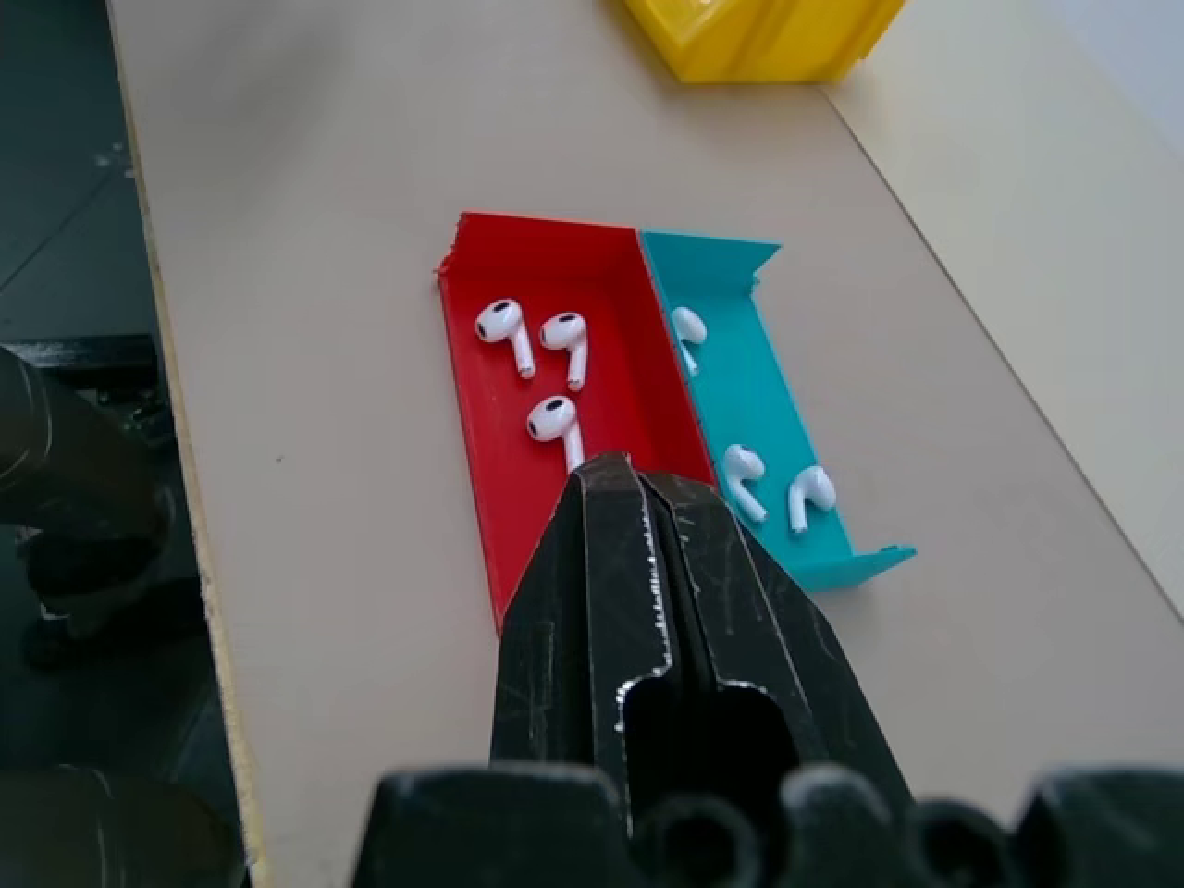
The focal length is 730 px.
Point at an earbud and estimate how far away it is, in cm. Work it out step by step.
Location: (552, 420)
Edges: (538, 405), (581, 448)
Apparent span = sqrt((581 - 538)^2 + (448 - 405)^2) = 61 px
True span: about 2.2 cm
Depth = focal length * true span / apparent span = 730 * 2.2 / 61 = 26.3 cm
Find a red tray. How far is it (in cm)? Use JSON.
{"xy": [557, 267], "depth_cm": 29.7}
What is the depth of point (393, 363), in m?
0.26
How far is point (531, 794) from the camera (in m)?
0.05
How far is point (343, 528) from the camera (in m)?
0.23
